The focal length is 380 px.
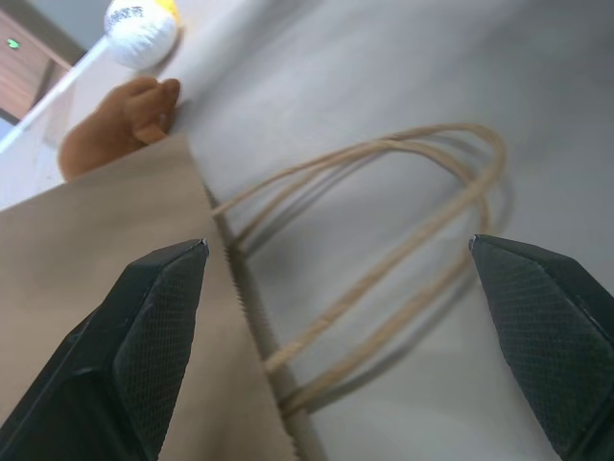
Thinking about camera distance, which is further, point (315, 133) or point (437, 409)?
point (315, 133)

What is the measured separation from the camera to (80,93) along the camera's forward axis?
1.509ft

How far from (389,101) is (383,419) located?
130 mm

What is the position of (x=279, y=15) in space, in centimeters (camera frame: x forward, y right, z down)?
(28.5, -2.1, -16.4)

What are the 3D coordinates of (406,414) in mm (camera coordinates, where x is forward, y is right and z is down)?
(101, 26, 49)

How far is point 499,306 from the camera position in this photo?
0.088 metres

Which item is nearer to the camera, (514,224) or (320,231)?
(514,224)

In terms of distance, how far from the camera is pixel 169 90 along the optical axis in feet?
0.866

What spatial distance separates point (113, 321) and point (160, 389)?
1.7 cm

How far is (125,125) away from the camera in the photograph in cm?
25.4

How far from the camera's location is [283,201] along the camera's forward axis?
17.6cm

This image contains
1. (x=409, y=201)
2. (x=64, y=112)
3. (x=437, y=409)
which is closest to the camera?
(x=437, y=409)

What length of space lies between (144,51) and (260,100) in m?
0.168

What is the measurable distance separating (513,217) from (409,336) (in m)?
0.047

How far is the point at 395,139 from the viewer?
15.7 centimetres

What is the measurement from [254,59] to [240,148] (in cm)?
9.3

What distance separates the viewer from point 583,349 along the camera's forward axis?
2.44 inches

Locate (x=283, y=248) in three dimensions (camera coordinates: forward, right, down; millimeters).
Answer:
(160, -10, 7)

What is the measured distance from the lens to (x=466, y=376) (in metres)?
0.097

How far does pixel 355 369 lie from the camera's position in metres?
0.113

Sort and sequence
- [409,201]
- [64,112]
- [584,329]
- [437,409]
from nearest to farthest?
1. [584,329]
2. [437,409]
3. [409,201]
4. [64,112]

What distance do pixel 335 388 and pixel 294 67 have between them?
19.8 centimetres
